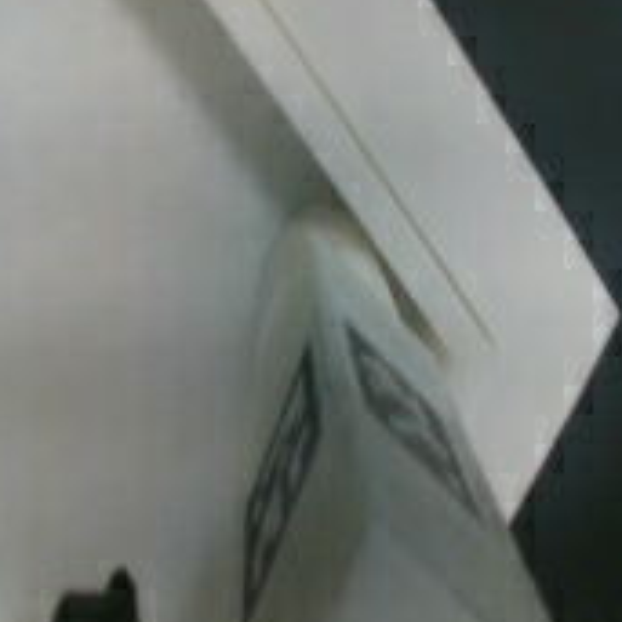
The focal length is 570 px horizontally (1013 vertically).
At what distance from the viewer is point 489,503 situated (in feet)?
0.280

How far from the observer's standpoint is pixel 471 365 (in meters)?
0.121

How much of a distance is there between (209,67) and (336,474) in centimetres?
8.5

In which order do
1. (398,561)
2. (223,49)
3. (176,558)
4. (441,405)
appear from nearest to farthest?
(398,561) < (441,405) < (223,49) < (176,558)

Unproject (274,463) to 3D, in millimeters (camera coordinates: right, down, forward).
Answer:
(-6, 13, 89)

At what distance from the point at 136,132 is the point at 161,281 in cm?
2.1

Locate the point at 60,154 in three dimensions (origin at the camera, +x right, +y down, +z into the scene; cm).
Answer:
(-5.7, -2.0, 13.5)

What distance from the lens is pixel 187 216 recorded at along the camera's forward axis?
0.455 feet

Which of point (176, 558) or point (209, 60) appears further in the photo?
point (176, 558)

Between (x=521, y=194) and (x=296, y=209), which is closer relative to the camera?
(x=521, y=194)

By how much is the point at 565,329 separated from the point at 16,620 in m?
0.144

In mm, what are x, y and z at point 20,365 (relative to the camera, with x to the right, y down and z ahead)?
(-71, 7, 144)

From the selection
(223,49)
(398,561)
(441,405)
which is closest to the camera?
(398,561)

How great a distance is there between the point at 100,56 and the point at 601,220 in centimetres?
12.5

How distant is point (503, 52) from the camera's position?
13.8cm

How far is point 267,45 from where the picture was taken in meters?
0.107

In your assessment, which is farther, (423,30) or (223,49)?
(223,49)

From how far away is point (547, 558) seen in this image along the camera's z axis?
0.164m

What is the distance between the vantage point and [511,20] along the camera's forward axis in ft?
0.447

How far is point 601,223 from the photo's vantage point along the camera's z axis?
0.146 metres

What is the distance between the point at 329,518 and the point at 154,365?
93 millimetres

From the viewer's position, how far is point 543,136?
0.142 m
